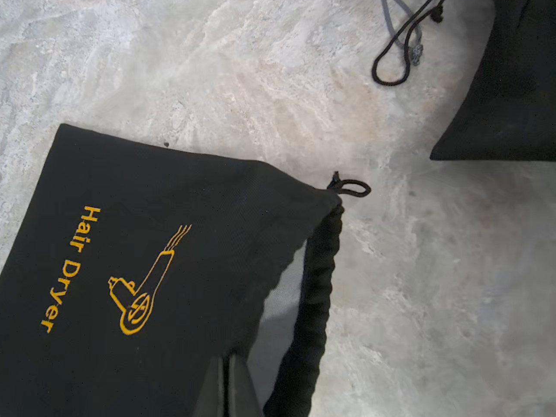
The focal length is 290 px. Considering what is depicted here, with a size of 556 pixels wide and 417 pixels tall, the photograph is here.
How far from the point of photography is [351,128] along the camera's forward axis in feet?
0.844

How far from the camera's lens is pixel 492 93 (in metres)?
0.224

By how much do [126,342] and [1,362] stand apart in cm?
10.1

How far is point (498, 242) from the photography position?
0.246 m

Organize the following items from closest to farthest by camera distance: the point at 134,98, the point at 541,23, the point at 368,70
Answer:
the point at 541,23 → the point at 134,98 → the point at 368,70

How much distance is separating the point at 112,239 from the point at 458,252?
25.9cm

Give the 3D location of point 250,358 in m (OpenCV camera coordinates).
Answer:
(-0.018, 0.081, 0.170)

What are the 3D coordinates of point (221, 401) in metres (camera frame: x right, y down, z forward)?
(-0.015, 0.045, 0.073)

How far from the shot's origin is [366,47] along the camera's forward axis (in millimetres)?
276

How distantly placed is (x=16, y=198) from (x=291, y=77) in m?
0.260

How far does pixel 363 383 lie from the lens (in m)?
0.214

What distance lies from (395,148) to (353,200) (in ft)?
0.179

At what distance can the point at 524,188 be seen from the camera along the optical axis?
25.8 cm

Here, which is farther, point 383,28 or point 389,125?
point 383,28

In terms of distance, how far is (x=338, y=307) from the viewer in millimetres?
223

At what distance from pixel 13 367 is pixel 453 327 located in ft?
1.029

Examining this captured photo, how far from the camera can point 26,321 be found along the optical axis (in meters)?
0.189

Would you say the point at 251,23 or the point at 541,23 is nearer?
the point at 541,23

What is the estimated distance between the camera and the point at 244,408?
7.0cm

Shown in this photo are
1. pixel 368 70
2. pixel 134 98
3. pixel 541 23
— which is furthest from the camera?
pixel 368 70

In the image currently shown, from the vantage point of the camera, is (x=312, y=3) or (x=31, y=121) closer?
(x=31, y=121)

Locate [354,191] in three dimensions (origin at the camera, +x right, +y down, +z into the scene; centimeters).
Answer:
(5.7, -1.3, 24.5)
